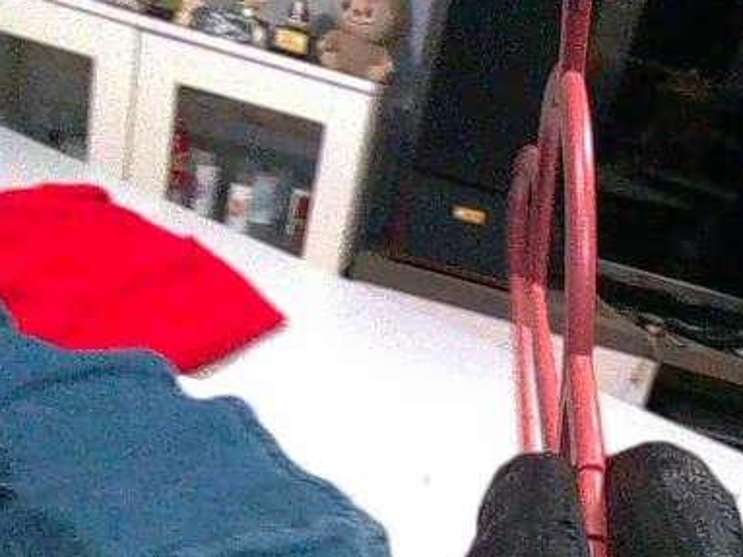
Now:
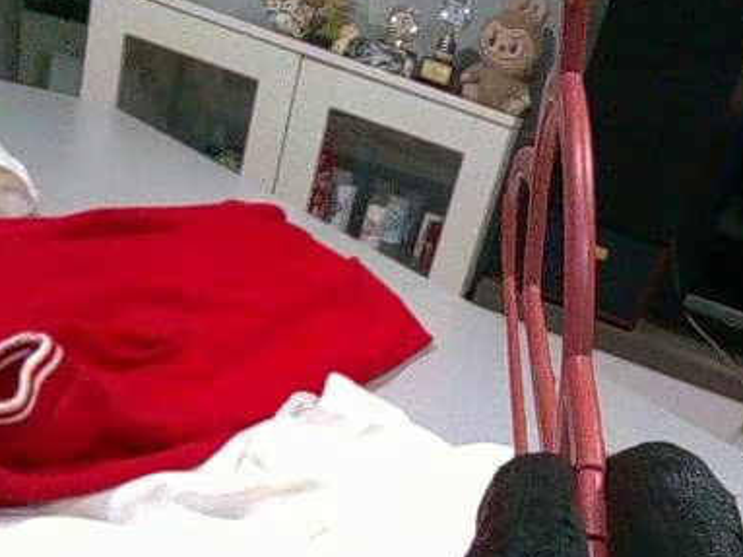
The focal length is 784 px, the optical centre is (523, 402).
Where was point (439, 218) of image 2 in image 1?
[306, 193]
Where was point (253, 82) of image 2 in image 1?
[90, 60]
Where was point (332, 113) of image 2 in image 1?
[182, 89]
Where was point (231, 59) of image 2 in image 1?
[63, 36]
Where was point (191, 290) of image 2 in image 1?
out of view
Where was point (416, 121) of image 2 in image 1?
[272, 93]
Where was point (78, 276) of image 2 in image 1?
out of view
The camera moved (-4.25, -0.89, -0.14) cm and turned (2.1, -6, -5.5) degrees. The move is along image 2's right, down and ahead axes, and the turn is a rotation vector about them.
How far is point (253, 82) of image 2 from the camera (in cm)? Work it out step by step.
In image 1: (90, 60)
Lens distortion: small
Corrected for the turn = (90, 60) rotated by (-2.1, 6, 5.5) degrees = (228, 75)
Shift in x = 228 - 253 = -25 px
Pixels from centre = 228 - 523 = -295 px
Depth = (focal length * move right - pixels from centre * move ahead) / shift = (784 * (-4.25) - (-295) * (-0.14)) / (-25) = (-3332 - 41.3) / (-25) = -3373.3 / (-25) = 134.9 cm
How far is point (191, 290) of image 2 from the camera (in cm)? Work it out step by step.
In image 1: out of view, so can't triangulate
Depth ≈ 49.8 cm
